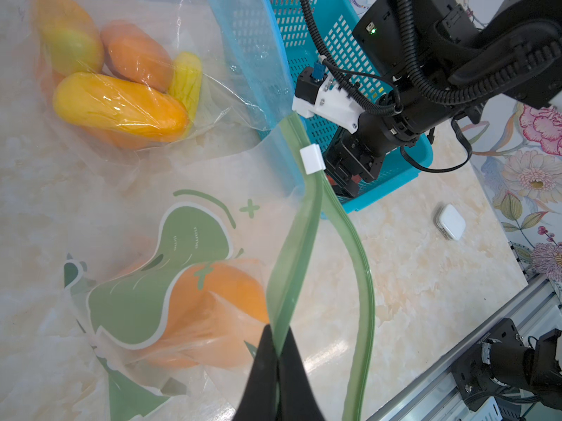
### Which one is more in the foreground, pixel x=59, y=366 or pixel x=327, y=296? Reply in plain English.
Comparing how far pixel x=59, y=366 and pixel x=327, y=296 are from the camera, the nearer is pixel x=59, y=366.

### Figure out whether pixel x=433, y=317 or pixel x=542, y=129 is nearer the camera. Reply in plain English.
Of pixel x=542, y=129 and pixel x=433, y=317, the shallower in depth is pixel x=433, y=317.

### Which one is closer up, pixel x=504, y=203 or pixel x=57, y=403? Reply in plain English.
Comparing pixel x=504, y=203 with pixel x=57, y=403, the nearer to the camera is pixel x=57, y=403.

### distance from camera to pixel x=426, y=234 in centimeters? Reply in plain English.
The photo places pixel x=426, y=234 at a depth of 48.9 centimeters.

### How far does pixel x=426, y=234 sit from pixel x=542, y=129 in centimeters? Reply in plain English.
Pixel x=542, y=129 and pixel x=426, y=234 are 37.4 centimeters apart.

